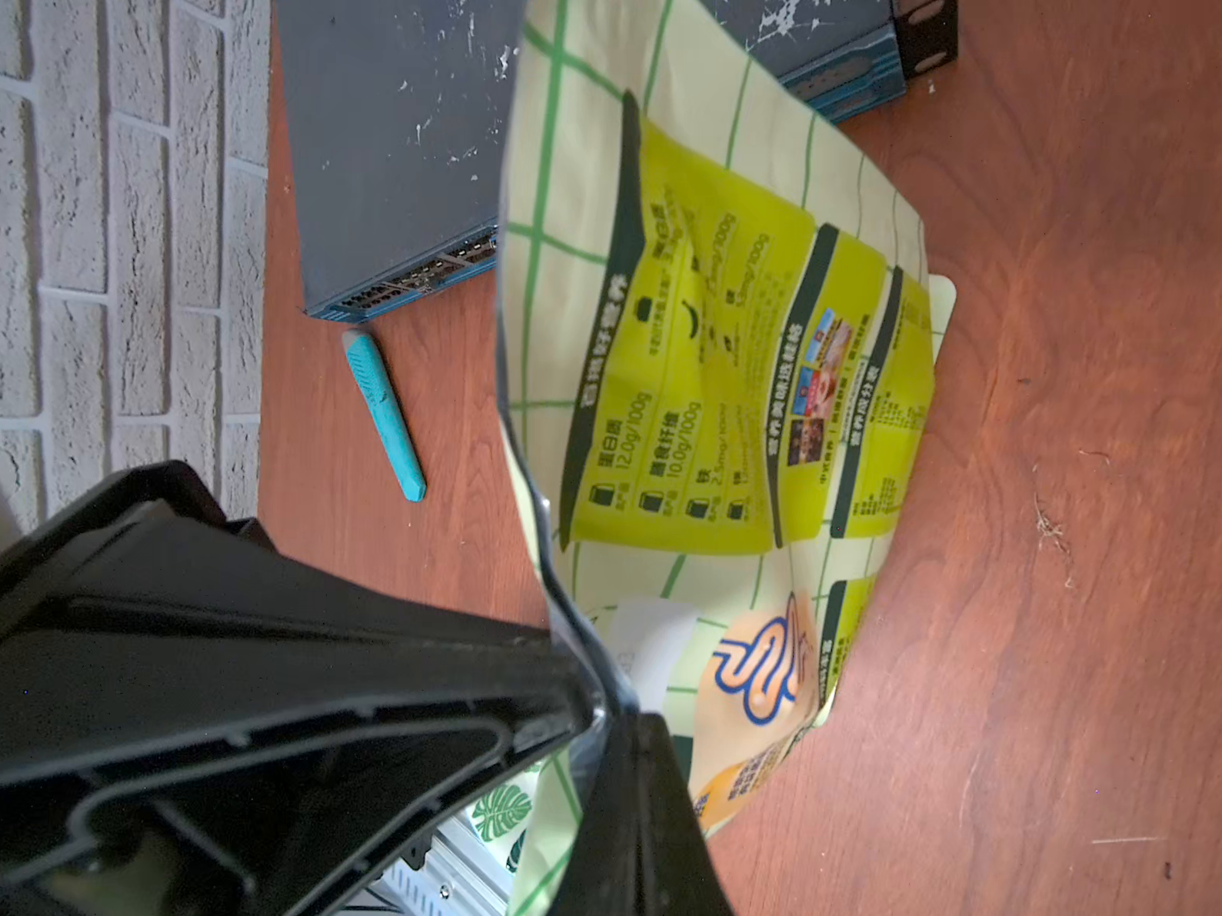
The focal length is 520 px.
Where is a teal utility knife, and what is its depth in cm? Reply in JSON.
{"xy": [363, 357], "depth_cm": 44.1}
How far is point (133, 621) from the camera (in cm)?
7.4
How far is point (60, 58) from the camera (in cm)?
46.2
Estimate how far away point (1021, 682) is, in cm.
21.8
